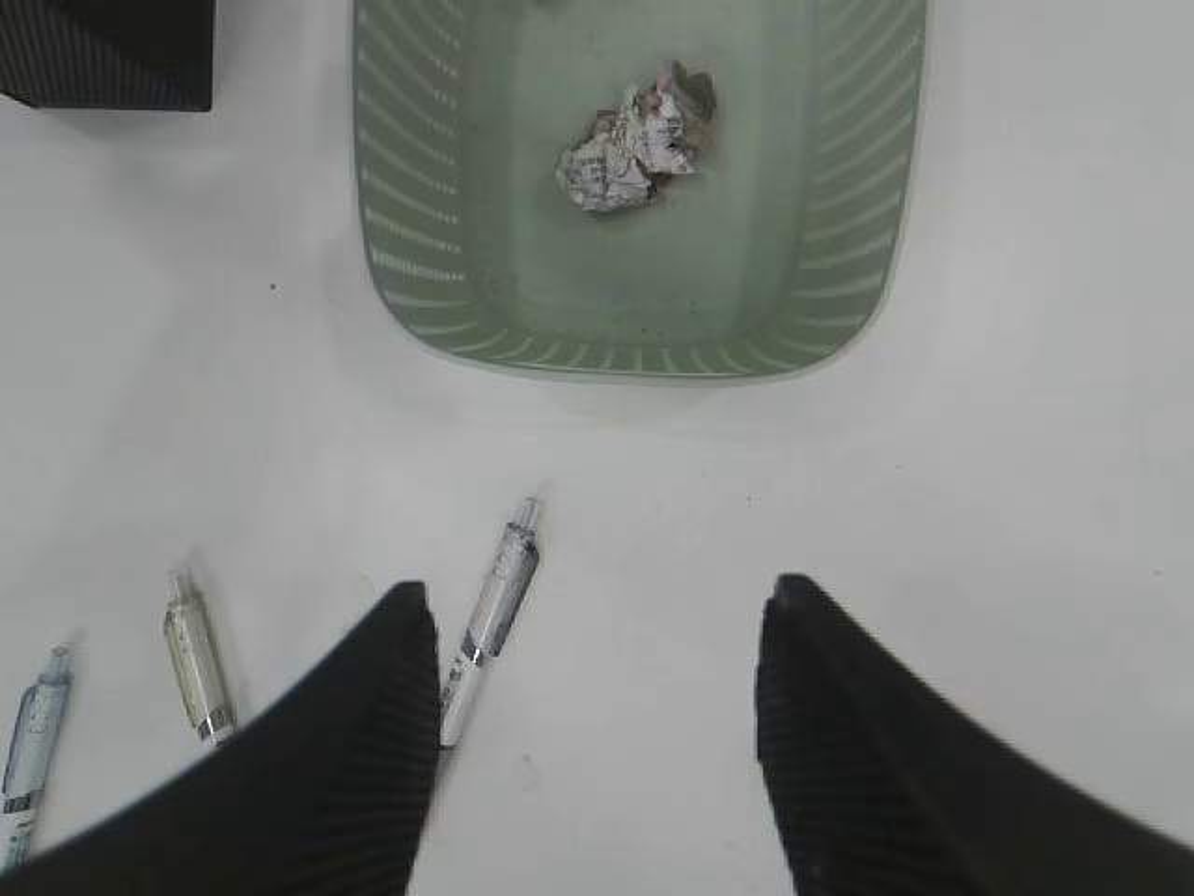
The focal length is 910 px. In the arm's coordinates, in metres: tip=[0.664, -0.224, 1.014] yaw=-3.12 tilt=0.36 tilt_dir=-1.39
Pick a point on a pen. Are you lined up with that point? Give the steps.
Pen: pixel (43, 704)
Spot straight below the gripper: (617, 437)
Gap right in the image ~ -0.215 m
Gap up in the image ~ -0.098 m
Image right, in the arm's axes = (cos(yaw), sin(yaw)) = (cos(-3.12), sin(-3.12)) = (-1.000, -0.022)
Image up, in the arm's axes = (-sin(yaw), cos(yaw)) = (0.022, -1.000)
Move = gap right * image right + gap up * image up = -0.215 * (-1.000, -0.022) + (-0.098) * (0.022, -1.000) = (0.213, 0.103) m
Target = tip + move = (0.664, -0.224) + (0.213, 0.103) = (0.877, -0.121) m
Length of the move = sqrt(0.213**2 + 0.103**2) = 0.237 m
Lined up (within 0.02 m)? 0.237 >= 0.02, so no
